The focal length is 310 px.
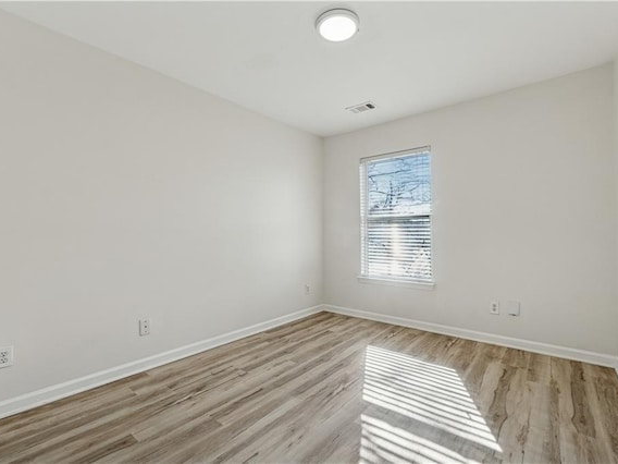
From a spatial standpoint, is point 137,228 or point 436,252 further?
point 436,252

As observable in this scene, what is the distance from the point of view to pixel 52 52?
7.15ft

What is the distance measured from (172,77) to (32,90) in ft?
3.43

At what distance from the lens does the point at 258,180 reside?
142 inches

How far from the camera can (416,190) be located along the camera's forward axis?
3.68 m

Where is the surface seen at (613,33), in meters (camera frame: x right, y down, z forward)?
(2.15, -1.40, 2.17)

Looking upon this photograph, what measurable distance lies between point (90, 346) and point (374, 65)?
3086mm

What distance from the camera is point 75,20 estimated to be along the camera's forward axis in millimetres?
2099

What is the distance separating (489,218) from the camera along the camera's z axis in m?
3.13

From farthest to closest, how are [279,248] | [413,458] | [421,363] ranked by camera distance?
[279,248]
[421,363]
[413,458]

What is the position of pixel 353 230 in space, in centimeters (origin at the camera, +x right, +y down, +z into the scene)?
(60, -2, 422)

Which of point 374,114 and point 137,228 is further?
point 374,114

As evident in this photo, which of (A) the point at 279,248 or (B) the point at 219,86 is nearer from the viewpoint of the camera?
(B) the point at 219,86

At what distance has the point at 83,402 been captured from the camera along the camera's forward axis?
2.11 m

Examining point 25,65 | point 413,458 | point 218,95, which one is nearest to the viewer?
point 413,458

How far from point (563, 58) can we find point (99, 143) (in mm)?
3667

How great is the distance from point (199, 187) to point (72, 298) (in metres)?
1.34

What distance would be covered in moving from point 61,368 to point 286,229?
2.47 meters

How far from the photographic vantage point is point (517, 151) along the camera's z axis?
116 inches

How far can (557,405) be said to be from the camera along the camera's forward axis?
6.39ft

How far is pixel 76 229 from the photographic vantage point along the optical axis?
7.40ft

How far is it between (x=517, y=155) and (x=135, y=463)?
3.67 metres

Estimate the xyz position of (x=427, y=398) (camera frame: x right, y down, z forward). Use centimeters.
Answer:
(79, 111, 209)
